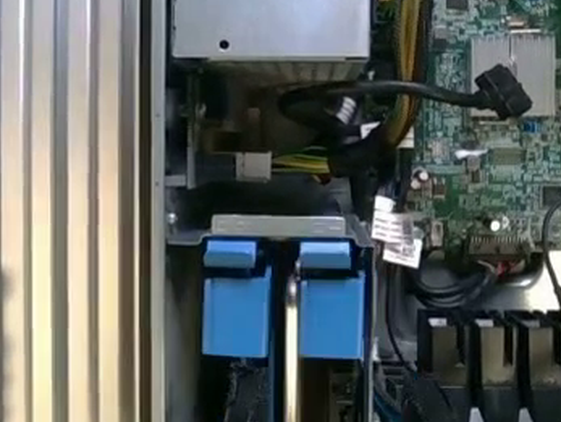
Q1. What's the 3D distance the spot at column 400, row 332 to the disk at column 330, row 317? A rough figure will do.
A1. 160 millimetres

Q2. What's the 3D distance the spot at column 453, row 375 to the spot at column 426, row 92? A rough figure will do.
A2. 122 millimetres

Q3. The spot at column 453, row 375 or the disk at column 330, row 317: which one is nearer the camera?
A3. the disk at column 330, row 317

